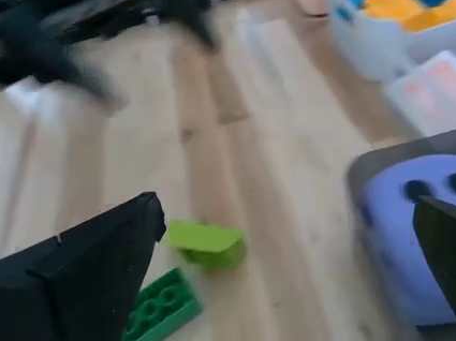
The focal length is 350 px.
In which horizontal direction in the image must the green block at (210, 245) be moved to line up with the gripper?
right

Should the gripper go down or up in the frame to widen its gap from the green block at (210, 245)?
up

